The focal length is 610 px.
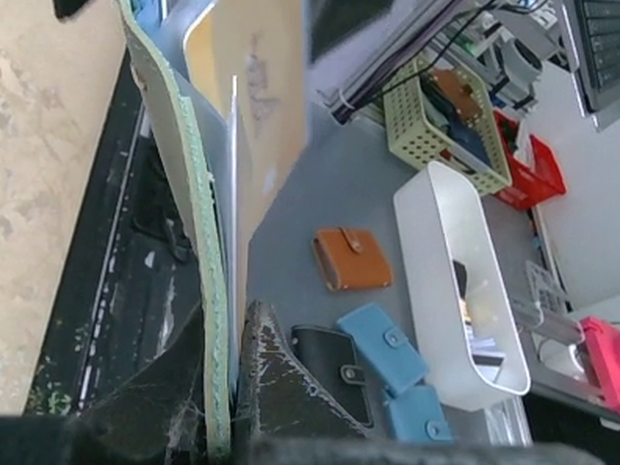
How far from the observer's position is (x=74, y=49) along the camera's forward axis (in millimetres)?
676

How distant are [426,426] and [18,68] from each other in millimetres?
577

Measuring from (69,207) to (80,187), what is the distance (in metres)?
0.029

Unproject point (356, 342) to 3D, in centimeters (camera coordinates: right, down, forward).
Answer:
(5.0, 12.1, 68.1)

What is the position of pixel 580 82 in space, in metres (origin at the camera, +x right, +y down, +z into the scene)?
(0.292, -0.163, 0.671)

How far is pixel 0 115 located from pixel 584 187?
299.8 centimetres

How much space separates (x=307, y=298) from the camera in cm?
69.4

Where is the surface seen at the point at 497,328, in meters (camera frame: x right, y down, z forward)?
(0.238, 0.122, 0.796)

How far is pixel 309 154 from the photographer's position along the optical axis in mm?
839

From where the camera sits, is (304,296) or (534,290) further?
(534,290)

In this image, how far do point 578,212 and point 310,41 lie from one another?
3139 mm

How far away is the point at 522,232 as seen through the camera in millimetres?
3074

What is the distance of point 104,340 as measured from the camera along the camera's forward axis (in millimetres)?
516

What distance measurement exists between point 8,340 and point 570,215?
303.1 centimetres

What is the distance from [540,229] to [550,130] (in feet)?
1.932

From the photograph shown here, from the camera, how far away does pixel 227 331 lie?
0.305ft

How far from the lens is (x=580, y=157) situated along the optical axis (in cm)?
313.9

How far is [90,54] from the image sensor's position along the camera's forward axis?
690 mm

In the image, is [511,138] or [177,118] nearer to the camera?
[177,118]

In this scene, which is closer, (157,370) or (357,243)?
(157,370)

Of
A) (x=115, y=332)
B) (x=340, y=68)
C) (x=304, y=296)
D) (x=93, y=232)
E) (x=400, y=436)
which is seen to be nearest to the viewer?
(x=400, y=436)

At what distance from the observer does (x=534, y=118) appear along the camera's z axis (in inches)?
135.16

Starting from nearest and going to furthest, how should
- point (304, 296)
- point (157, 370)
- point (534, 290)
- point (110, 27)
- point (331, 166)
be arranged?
point (157, 370)
point (304, 296)
point (110, 27)
point (331, 166)
point (534, 290)
